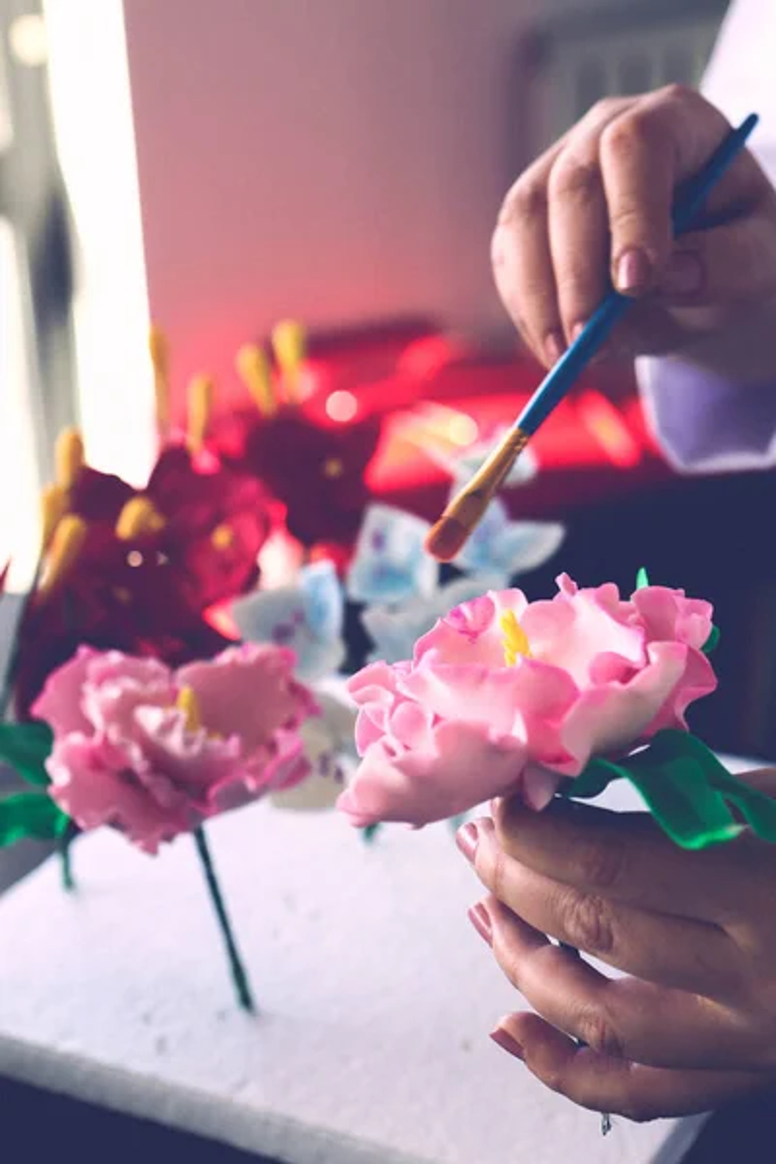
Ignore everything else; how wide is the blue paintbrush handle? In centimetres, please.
0.7 cm
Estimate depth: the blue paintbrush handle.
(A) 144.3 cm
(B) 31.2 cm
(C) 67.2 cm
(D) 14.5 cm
(C)
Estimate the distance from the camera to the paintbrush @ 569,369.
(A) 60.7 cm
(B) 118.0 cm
(A)
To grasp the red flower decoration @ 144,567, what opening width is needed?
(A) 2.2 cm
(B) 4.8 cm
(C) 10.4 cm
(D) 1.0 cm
(C)
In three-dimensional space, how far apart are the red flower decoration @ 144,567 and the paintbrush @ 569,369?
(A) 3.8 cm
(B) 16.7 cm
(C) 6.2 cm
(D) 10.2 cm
(B)
